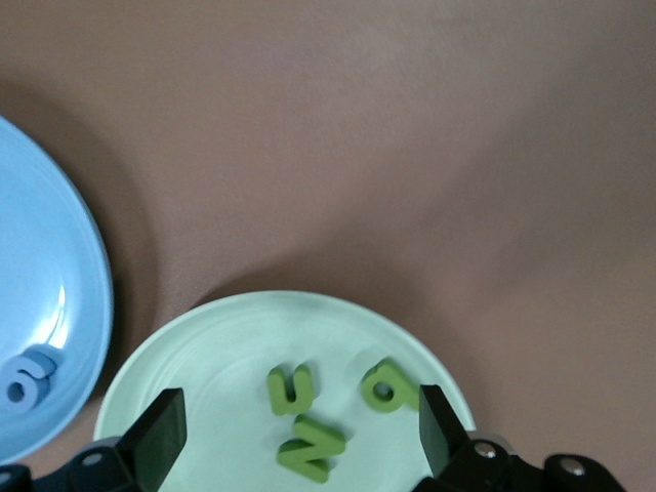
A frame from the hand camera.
- Which side edge, left or right, could the green plate at <217, 353> reach with the shorter sideways trip?
- Left
- If the image were rotated a full 360 degrees, which side would the green plate at <217, 353> be on, left or right?
- Left
